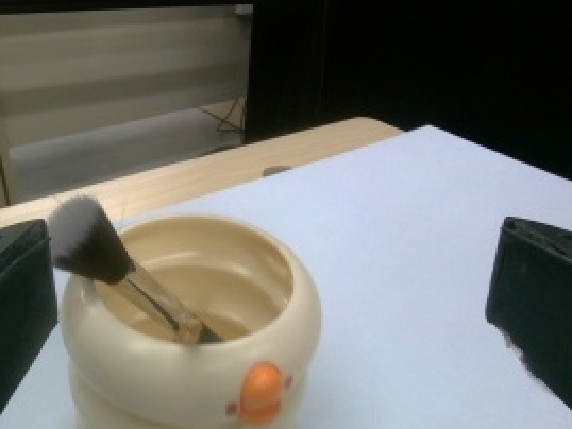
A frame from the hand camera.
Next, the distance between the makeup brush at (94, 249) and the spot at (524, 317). Around 128 millimetres.
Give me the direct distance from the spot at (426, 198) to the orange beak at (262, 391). Around 361 millimetres.
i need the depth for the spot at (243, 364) Around 150 millimetres.
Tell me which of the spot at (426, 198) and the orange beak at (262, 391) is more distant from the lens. The spot at (426, 198).
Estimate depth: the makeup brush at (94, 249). Around 155 millimetres.
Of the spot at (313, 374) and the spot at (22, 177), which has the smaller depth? The spot at (313, 374).
